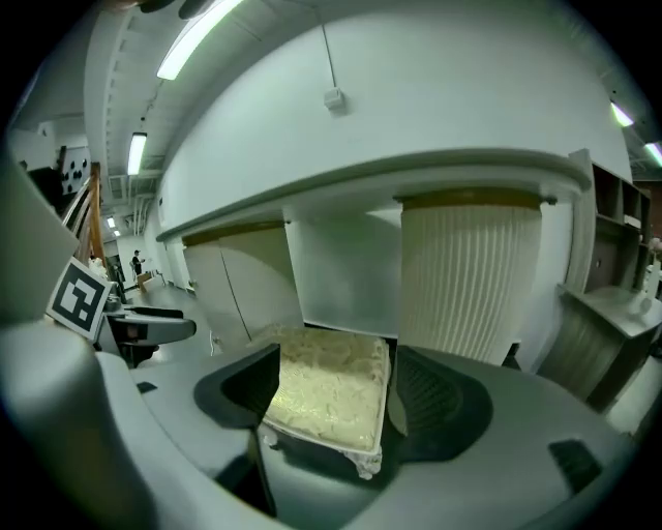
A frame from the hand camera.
The stool seen at (328,394) and pixel (349,150): which is further from the camera?
Answer: pixel (349,150)
Please tell me whether pixel (288,271) or pixel (444,273) is farther from the camera.
Answer: pixel (288,271)
delta depth pixel (368,152) vs pixel (429,259) (millimeters)? Digits only.
Answer: 367
From this vantage point, how far off is pixel (304,396) (millimeters)? Digits only.
Answer: 220
I need to know if pixel (253,159) is closer than 400 mm to the camera. Return a boolean.
Answer: False
Estimate, in the real 3D scene, the distance from the stool seen at (328,394) to pixel (349,150). (Unit: millimeters) Digits only.
Answer: 861
